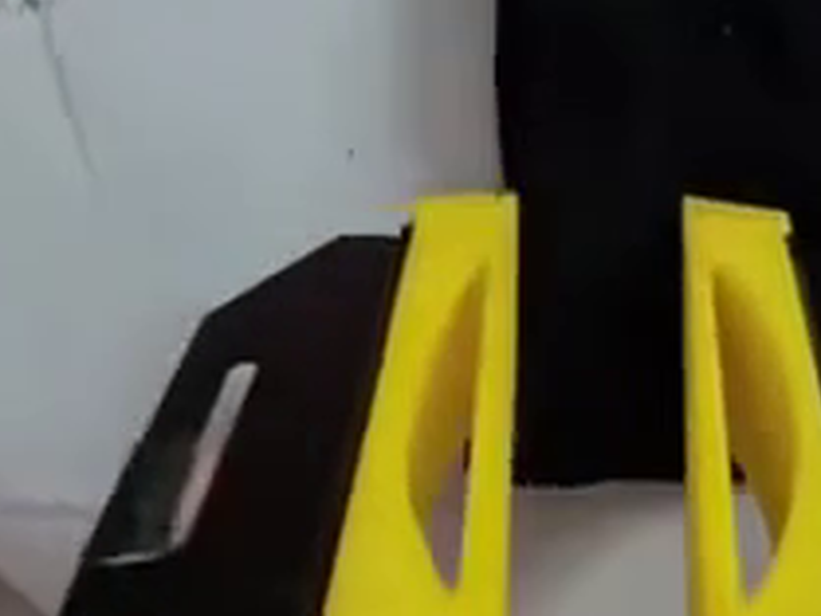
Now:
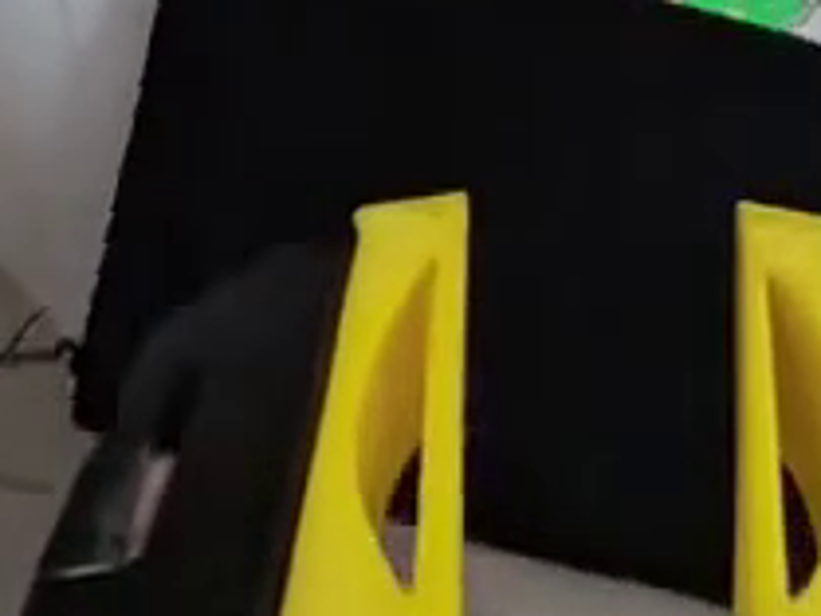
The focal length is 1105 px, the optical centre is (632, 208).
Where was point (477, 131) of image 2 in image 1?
out of view
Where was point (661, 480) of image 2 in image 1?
out of view
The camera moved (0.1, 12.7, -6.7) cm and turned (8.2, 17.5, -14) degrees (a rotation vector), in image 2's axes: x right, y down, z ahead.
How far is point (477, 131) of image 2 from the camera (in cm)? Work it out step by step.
In image 1: out of view, so can't triangulate
Depth by eye ≈ 22.5 cm
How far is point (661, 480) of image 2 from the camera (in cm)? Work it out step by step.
In image 1: out of view, so can't triangulate
Depth by eye ≈ 21.6 cm
